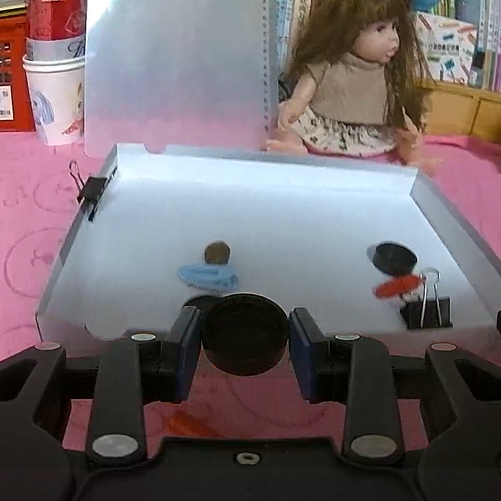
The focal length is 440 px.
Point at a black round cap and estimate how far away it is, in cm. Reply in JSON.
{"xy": [244, 331], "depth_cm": 15.9}
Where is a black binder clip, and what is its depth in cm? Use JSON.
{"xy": [425, 312], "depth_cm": 26.9}
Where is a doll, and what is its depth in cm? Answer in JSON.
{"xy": [360, 99], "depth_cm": 50.7}
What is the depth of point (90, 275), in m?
0.274
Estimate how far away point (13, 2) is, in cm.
39.8
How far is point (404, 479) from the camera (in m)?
0.051
